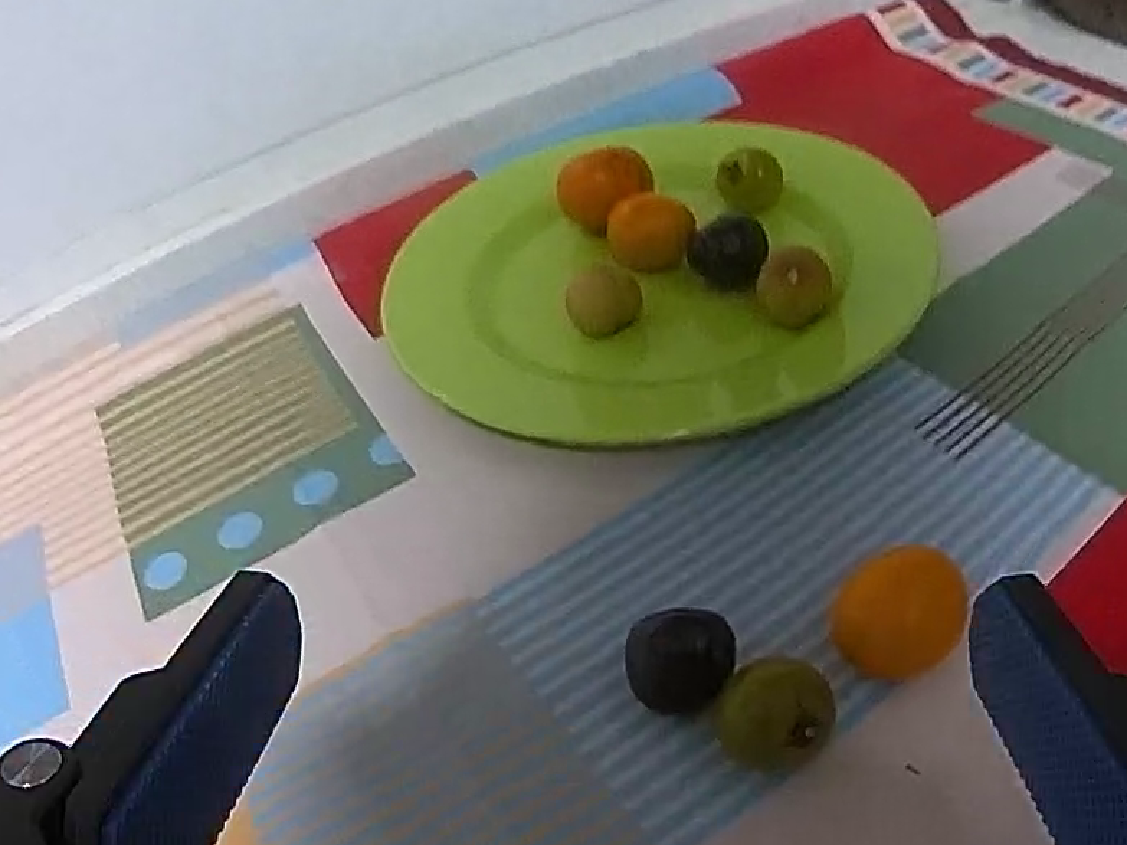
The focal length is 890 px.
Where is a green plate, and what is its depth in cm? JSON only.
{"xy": [472, 305], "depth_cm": 34.4}
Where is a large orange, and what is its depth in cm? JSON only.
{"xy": [897, 618], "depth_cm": 19.3}
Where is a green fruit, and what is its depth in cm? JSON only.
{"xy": [776, 708], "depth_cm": 18.1}
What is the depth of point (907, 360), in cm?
30.0
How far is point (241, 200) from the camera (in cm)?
38.5
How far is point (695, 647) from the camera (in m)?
0.198
